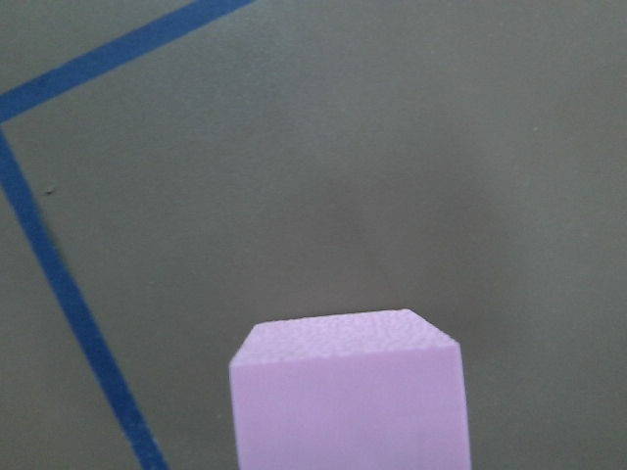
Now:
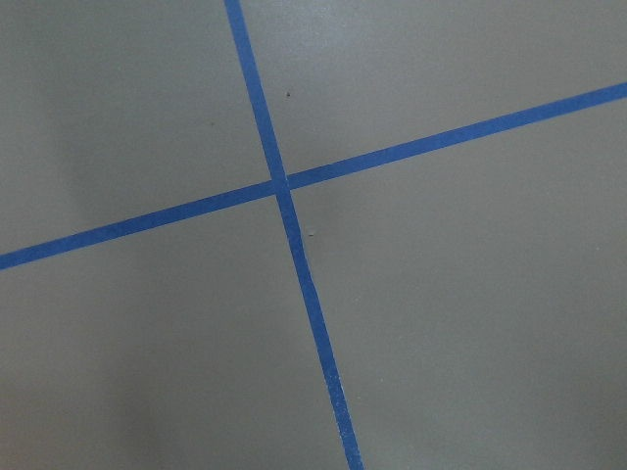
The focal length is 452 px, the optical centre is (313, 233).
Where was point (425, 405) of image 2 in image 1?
hidden
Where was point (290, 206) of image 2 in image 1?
[5, 150]
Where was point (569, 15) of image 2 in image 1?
out of view
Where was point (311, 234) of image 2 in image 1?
[48, 191]
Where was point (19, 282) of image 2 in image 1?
out of view
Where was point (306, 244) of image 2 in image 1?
[43, 209]
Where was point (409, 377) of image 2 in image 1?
hidden
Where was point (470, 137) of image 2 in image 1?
out of view
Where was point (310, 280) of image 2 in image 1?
[62, 269]
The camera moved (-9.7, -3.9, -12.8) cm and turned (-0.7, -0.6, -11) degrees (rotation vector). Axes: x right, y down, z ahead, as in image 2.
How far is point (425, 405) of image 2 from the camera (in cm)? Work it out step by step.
In image 1: hidden, so can't triangulate
Estimated depth ≈ 31.2 cm
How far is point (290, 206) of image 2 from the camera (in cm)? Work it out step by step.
In image 1: (5, 150)
Lens distortion: small
With the camera's turn undone = (5, 150) rotated by (0.7, 0.6, 11) degrees = (33, 88)
Disparity in x = 33 - 290 = -257 px
Pixels from centre = 33 - 313 = -280 px
Depth = (focal length · move right - pixels from centre · move ahead) / disparity = (452 · (-9.7) - (-280) · (-12.8)) / (-257) = (-4384.4 - 3584) / (-257) = -7968.4 / (-257) = 31.0 cm
